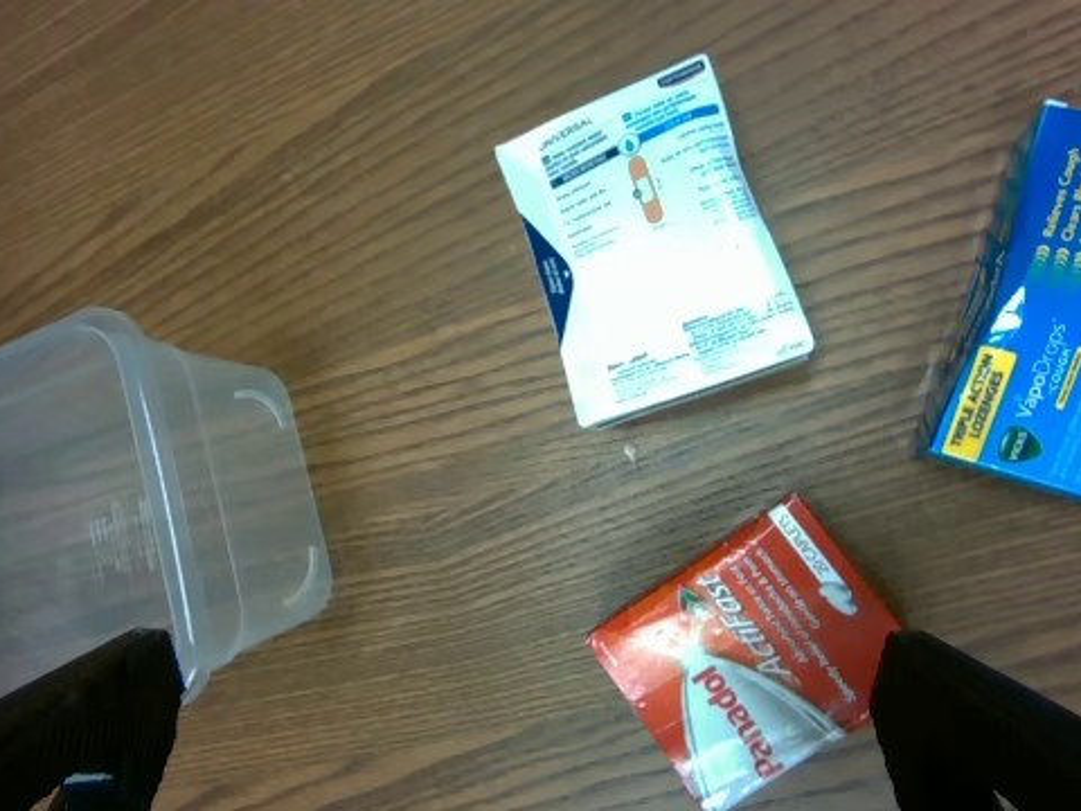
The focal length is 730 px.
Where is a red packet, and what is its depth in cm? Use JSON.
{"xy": [739, 654], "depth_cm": 23.6}
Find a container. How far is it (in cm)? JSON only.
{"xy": [59, 498], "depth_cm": 36.8}
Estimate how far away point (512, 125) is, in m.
0.305
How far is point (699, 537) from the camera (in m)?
0.272
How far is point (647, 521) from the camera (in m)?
0.279
